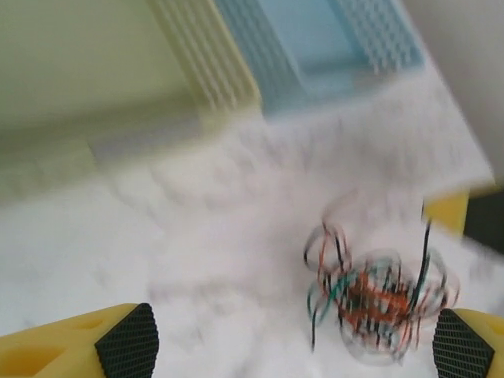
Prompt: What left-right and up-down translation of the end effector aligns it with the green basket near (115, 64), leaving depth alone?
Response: left: 168 mm, up: 13 mm

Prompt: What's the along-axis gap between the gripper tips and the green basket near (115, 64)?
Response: ~300 mm

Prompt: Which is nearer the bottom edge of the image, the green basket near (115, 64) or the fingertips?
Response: the fingertips

